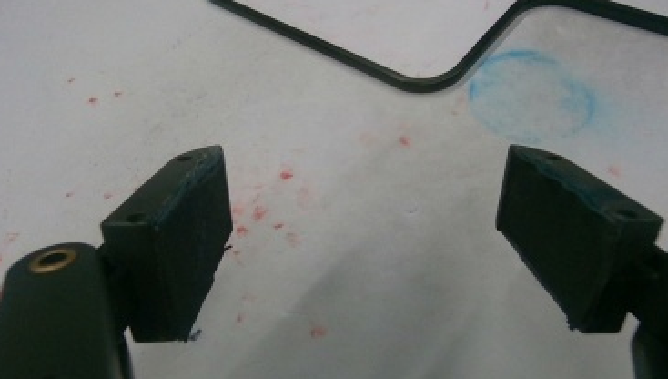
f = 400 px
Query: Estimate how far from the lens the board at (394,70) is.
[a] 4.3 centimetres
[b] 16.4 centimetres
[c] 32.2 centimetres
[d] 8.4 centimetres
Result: b
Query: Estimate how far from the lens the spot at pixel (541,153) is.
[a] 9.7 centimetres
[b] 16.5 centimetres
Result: a
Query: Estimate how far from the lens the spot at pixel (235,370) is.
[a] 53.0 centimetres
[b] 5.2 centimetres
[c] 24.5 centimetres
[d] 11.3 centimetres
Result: d
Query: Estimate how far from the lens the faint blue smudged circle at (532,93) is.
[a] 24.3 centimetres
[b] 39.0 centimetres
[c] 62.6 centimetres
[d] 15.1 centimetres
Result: d
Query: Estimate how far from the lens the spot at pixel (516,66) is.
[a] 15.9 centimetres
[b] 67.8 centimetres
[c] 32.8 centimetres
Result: a
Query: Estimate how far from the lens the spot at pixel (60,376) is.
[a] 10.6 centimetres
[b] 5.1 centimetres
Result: b
